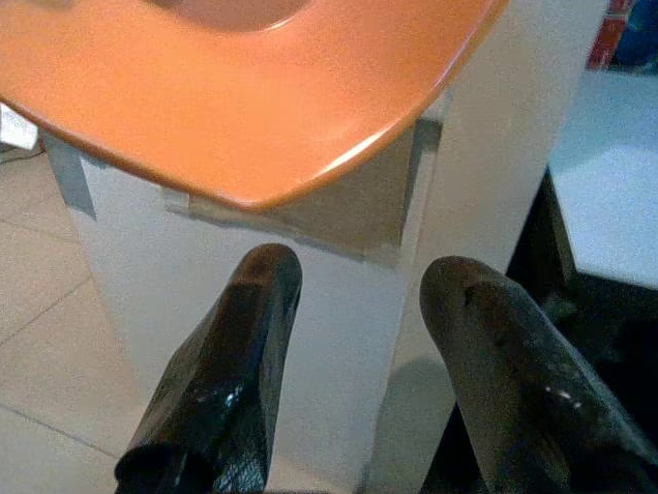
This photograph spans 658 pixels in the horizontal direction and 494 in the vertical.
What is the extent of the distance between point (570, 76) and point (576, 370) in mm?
345

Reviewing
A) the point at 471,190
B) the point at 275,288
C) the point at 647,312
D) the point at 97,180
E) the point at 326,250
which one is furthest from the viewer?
the point at 97,180

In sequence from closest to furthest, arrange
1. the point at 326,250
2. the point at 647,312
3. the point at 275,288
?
the point at 275,288 → the point at 647,312 → the point at 326,250

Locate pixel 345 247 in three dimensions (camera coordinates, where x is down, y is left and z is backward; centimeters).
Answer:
(0.0, -1.9, -50.9)

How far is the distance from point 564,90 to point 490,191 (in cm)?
10.4

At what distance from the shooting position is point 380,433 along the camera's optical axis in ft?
2.334

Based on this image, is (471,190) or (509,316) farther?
(471,190)

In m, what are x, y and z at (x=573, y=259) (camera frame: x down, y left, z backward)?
(0.009, -0.176, -0.300)

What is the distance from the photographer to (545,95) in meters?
0.341

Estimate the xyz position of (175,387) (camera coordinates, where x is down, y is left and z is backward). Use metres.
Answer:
(0.021, 0.023, -0.062)

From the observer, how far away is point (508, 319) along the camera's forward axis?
2.75 inches

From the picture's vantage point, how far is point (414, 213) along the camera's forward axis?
17.52 inches

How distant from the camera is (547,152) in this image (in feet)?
1.203

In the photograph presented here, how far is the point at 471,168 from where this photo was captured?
39.7 centimetres

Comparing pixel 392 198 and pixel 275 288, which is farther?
pixel 392 198

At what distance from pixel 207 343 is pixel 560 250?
0.337 meters

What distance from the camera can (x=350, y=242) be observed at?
1.643 ft

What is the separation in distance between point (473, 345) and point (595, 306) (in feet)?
0.982

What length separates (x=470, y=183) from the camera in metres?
0.405

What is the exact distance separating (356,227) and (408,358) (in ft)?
0.704

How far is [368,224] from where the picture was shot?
473 millimetres

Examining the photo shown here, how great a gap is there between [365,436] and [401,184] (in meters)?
0.498

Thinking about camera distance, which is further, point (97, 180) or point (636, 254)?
point (97, 180)
